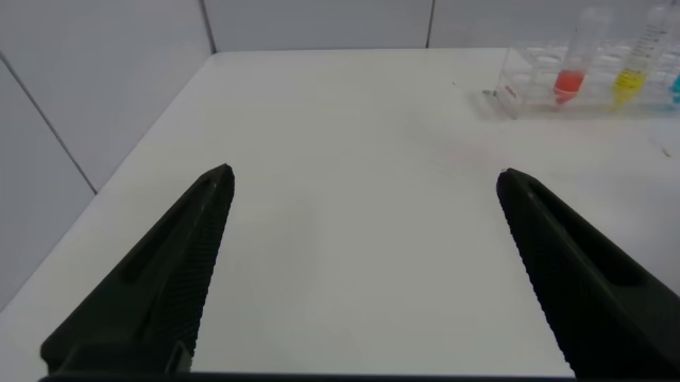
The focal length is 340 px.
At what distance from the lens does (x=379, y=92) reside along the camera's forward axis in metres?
0.492

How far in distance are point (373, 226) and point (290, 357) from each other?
0.130 metres

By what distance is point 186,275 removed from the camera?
80 mm

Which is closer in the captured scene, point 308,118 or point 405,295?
point 405,295

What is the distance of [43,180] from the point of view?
284mm

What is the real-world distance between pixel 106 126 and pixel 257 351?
285 millimetres

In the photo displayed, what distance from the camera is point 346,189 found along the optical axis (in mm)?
345

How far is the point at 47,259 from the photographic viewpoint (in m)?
0.289

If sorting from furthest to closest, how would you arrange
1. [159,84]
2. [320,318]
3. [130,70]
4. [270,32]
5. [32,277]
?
[270,32]
[159,84]
[130,70]
[32,277]
[320,318]

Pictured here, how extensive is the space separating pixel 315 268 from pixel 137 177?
0.227 m

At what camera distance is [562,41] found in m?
0.613

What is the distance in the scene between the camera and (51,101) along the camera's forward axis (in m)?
0.289

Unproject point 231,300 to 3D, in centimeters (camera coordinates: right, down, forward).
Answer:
(-7.7, 8.4, 25.8)

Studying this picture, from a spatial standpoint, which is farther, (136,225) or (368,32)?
(368,32)

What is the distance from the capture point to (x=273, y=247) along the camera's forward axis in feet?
0.963

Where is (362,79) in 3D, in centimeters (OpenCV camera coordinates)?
(4.5, -17.0, 52.5)

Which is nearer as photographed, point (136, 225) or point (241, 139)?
point (136, 225)

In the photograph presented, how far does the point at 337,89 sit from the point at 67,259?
377 millimetres

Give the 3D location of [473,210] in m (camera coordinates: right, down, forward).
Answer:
(0.131, 0.020, 0.320)

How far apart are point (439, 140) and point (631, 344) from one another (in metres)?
0.358

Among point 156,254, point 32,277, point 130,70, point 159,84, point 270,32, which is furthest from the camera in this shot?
point 270,32

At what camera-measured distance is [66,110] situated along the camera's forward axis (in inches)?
11.98

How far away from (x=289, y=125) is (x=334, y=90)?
10.8 centimetres
